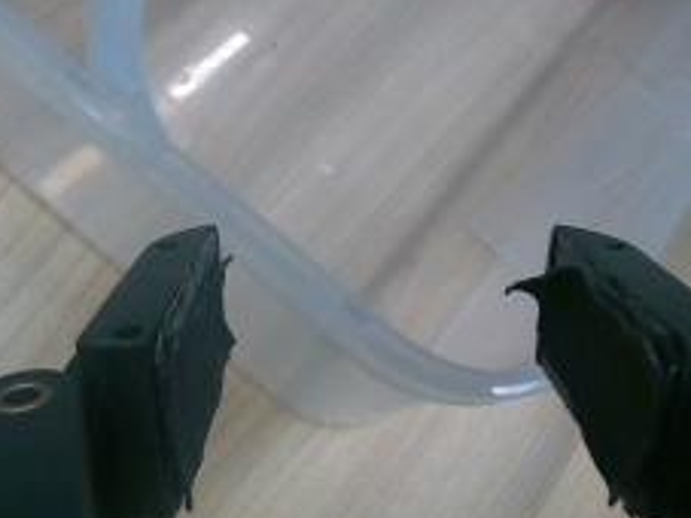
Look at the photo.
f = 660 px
the point at (171,1) or the point at (430,516) in front ... The point at (430,516)
closer: the point at (217,458) or the point at (101,458) ... The point at (101,458)
the point at (101,458) → the point at (214,95) length ... 177 millimetres
depth reading for the point at (424,284) ... 232 millimetres
depth reading for the point at (223,129) ... 231 millimetres
the point at (214,95) z distance from camera ... 235 millimetres
spatial distance the point at (223,129) to the point at (430,516) ... 147 millimetres
dist the point at (171,1) to the point at (217,458) ... 164 millimetres
